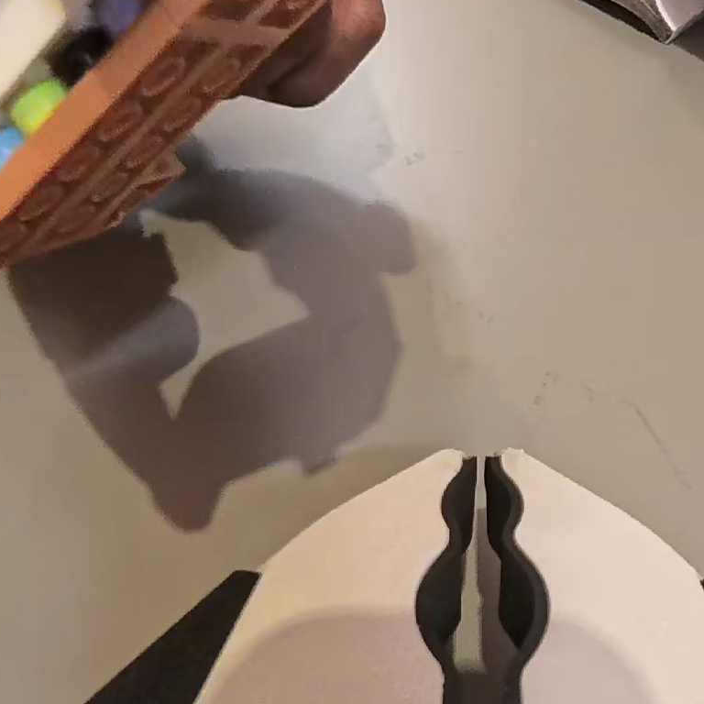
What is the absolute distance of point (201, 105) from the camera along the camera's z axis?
0.117 m

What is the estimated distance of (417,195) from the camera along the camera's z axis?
0.242m

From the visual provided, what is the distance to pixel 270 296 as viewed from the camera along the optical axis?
231mm

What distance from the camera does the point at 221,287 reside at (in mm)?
237

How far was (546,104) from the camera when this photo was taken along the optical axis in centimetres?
25.3

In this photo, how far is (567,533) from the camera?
9.8cm
